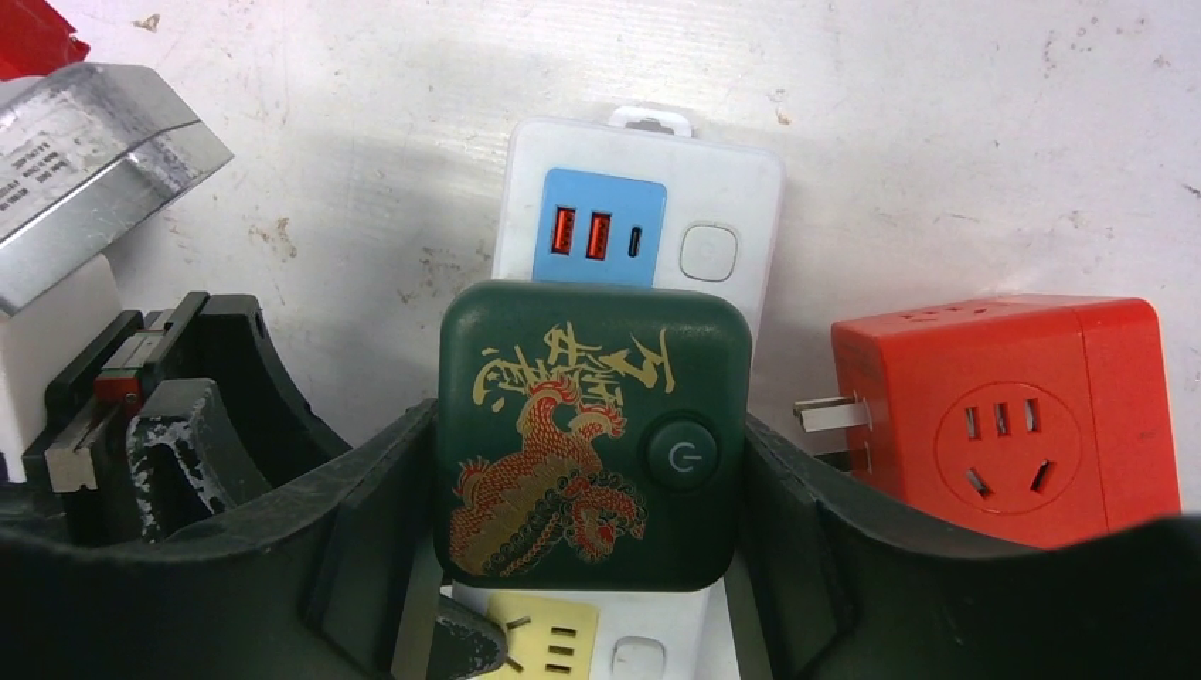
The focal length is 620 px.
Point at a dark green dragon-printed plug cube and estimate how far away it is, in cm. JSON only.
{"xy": [594, 374], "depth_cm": 10.7}
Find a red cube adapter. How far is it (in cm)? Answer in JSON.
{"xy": [999, 410], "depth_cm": 14.2}
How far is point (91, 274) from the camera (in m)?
0.136
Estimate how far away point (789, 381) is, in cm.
20.4
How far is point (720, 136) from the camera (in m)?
0.201
